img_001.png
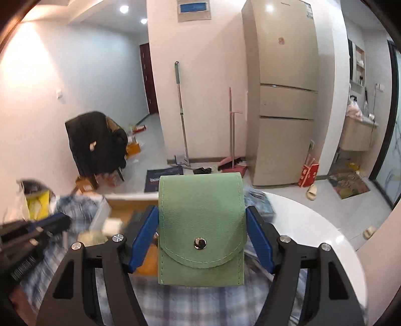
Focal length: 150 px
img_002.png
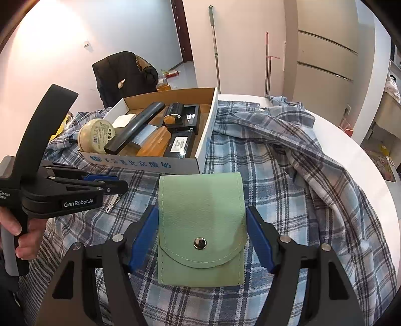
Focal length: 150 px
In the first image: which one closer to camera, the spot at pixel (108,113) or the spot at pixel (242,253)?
spot at pixel (242,253)
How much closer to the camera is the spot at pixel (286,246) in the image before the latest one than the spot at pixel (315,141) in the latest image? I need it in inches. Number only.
4.2
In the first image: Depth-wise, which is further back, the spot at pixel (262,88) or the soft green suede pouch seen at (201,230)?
spot at pixel (262,88)
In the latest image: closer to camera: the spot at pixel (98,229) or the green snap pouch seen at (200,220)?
green snap pouch seen at (200,220)
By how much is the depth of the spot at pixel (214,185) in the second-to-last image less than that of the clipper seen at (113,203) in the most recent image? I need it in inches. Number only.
2.7
